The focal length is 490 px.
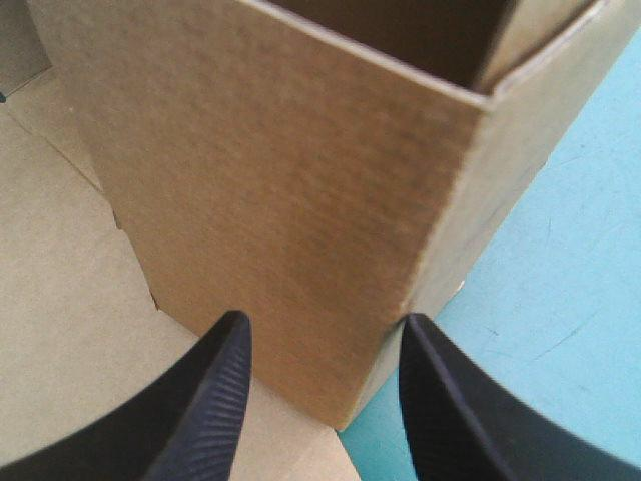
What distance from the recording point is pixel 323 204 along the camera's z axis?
10.1 cm

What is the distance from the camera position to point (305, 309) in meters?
0.142

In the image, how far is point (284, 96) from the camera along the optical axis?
86 mm

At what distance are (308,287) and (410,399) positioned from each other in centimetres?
3.8

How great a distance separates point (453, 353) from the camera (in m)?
0.098

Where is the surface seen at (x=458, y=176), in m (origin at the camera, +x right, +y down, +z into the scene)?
(0.021, -0.006, 0.076)

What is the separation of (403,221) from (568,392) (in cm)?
18.8

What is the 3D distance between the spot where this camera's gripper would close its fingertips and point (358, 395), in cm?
5.6

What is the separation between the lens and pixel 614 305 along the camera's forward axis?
0.244 m

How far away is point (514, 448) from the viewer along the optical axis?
0.222ft

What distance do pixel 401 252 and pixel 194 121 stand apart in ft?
0.174

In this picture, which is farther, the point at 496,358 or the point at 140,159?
the point at 496,358

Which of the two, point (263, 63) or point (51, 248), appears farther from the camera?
point (51, 248)

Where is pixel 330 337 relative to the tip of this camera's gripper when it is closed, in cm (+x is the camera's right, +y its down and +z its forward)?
(0.2, 0.3, 2.3)

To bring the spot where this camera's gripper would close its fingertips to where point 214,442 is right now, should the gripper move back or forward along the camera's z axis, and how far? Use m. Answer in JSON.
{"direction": "back", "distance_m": 0.033}

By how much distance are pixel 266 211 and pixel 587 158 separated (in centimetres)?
22.9

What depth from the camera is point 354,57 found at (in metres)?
0.072

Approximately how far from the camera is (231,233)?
0.137m

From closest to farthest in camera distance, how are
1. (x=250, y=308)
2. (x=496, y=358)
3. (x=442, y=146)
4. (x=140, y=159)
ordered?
1. (x=442, y=146)
2. (x=140, y=159)
3. (x=250, y=308)
4. (x=496, y=358)

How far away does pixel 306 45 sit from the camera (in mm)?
76

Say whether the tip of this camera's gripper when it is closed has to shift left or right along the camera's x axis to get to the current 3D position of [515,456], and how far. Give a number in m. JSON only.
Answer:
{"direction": "right", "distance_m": 0.024}

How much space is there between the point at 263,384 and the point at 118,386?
71 mm

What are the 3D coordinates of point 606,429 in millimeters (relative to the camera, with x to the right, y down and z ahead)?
(128, 94, 222)

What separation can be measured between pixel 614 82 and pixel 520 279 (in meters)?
0.141

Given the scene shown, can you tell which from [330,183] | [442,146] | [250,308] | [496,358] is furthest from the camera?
[496,358]

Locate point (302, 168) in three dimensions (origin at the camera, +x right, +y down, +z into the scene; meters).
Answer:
(-0.003, -0.009, 0.097)
